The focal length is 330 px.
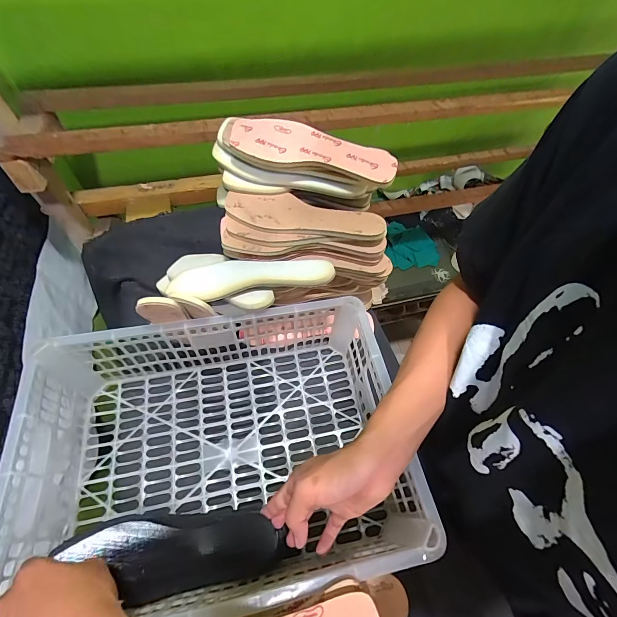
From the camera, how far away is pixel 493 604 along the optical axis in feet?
1.345

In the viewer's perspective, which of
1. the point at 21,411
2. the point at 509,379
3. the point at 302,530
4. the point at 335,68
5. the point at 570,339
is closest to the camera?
the point at 570,339

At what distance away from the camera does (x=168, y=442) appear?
492mm

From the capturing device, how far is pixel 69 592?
26.0 cm

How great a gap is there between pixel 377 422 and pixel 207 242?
1.724 ft

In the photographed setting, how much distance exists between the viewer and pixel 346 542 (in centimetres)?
43.3

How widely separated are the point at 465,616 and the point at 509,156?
1.085 meters

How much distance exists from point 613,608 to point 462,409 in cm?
18.4

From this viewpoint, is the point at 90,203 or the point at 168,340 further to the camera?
the point at 90,203

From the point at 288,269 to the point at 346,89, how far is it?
0.505m

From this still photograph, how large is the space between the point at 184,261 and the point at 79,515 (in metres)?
0.392

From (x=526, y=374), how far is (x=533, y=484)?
88mm

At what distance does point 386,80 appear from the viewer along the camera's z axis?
30.12 inches

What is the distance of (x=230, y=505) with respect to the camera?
1.494 feet

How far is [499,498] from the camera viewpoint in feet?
0.987

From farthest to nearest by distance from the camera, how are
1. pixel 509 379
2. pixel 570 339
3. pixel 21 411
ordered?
pixel 21 411 > pixel 509 379 > pixel 570 339

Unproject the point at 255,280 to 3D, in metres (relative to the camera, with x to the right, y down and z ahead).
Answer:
(-0.074, -0.040, 0.464)

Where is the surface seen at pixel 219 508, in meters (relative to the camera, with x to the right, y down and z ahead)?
(-0.122, 0.274, 0.452)

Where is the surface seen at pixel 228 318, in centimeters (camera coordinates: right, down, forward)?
(-11.1, 1.4, 45.7)

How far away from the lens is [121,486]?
45.5 cm

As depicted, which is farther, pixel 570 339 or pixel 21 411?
pixel 21 411

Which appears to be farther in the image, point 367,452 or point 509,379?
point 367,452

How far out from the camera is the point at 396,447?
0.329 meters
